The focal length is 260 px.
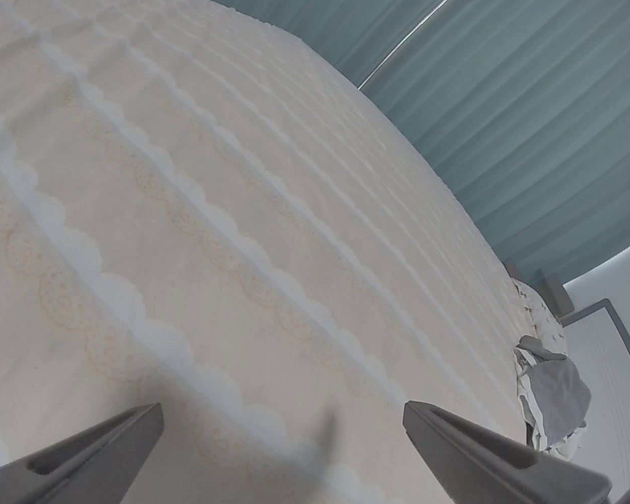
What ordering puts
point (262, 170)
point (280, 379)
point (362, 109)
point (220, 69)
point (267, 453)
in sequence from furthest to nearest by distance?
point (362, 109) > point (220, 69) > point (262, 170) > point (280, 379) > point (267, 453)

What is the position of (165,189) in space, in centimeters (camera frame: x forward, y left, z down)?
(13.5, 8.5, -3.8)

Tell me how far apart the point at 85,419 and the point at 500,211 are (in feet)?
5.728

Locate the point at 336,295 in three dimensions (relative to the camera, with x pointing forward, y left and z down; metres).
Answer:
(0.183, -0.015, 0.031)

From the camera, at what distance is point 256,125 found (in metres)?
0.246

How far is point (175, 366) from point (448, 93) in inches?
61.71

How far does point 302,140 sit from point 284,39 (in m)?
0.716

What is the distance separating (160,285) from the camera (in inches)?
4.16

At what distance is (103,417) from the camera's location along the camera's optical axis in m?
0.063

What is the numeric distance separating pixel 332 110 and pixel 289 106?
0.554 feet

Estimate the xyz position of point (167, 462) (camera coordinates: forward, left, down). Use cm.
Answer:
(6.8, 5.3, 7.7)

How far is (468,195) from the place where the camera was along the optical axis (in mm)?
1382

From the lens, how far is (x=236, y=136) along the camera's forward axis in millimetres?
212

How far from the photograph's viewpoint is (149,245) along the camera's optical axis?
11.2 centimetres

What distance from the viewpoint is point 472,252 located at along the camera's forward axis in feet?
2.202

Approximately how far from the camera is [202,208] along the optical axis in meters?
0.147

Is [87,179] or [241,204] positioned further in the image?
[241,204]

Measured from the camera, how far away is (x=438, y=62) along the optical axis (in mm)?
1116

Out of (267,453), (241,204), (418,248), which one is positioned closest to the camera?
(267,453)

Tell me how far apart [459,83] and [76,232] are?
157.6cm

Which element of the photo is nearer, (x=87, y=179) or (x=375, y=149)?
(x=87, y=179)

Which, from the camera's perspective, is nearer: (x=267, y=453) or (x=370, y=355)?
(x=267, y=453)

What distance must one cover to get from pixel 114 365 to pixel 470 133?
62.96 inches
